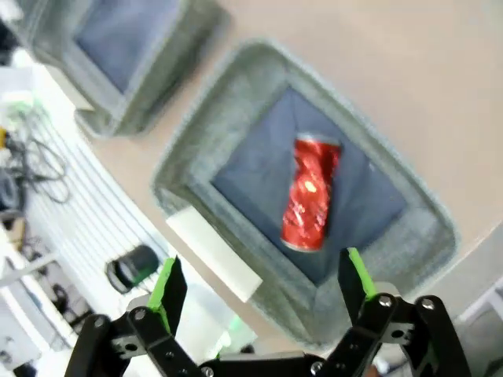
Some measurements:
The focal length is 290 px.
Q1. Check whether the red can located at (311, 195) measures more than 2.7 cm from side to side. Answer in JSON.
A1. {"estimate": true}

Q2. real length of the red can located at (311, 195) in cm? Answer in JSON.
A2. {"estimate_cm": 13}

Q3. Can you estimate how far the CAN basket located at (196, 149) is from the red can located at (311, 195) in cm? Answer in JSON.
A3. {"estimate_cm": 15}

